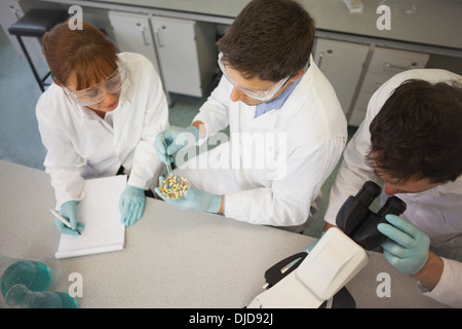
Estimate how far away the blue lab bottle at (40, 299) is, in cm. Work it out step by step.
Opposite edges: (4, 298), (74, 298)
True size ≈ 21.4 cm
Apparent size = 74 - 4 = 70 px
Focal length ≈ 290 px
Depth = focal length · true size / apparent size = 290 · 21.4 / 70 = 88.7 cm
